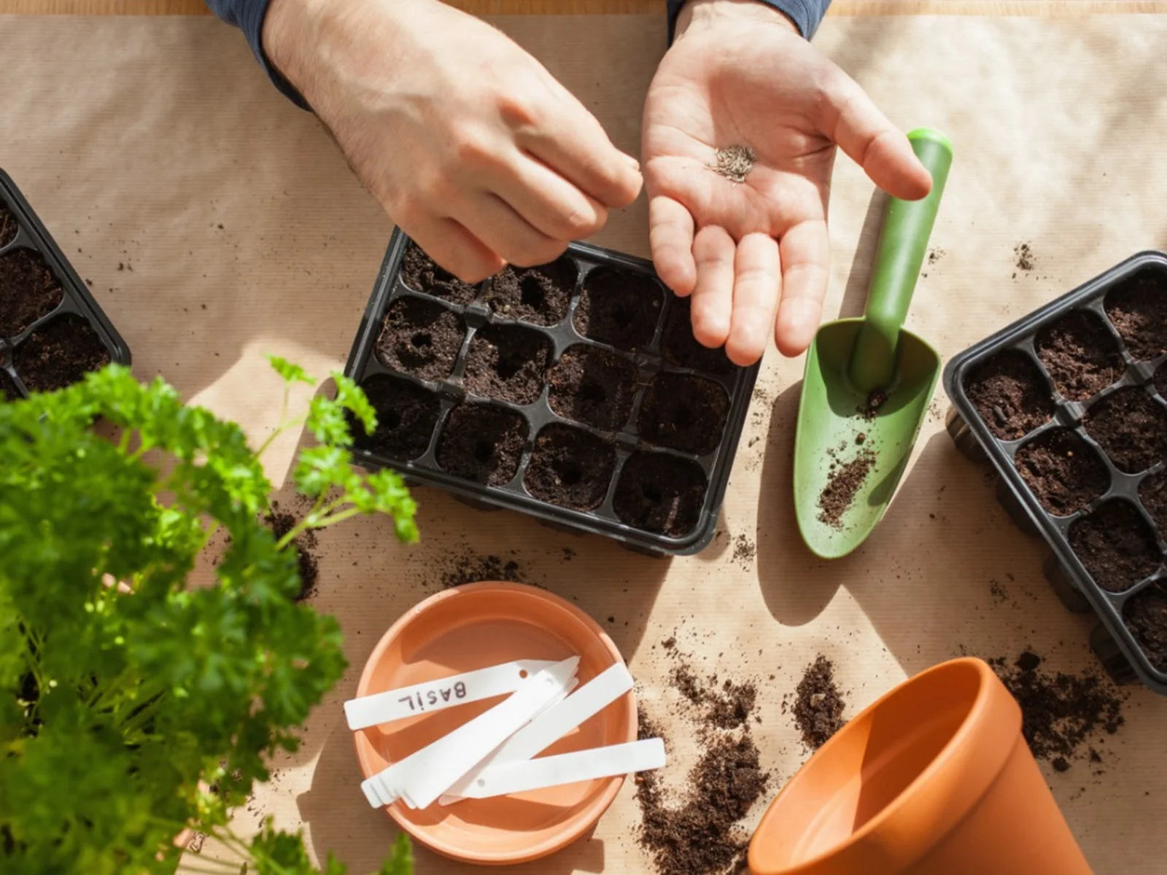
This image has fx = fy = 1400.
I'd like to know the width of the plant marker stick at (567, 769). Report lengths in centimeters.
Something like 1.4 cm.

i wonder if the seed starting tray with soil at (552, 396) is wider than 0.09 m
yes

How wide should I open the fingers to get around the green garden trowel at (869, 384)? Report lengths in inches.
Probably around 2.5 in.

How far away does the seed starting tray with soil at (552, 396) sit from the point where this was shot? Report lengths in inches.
Roughly 26.8 in from the viewpoint.

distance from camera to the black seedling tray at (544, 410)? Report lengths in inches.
Roughly 26.6 in.

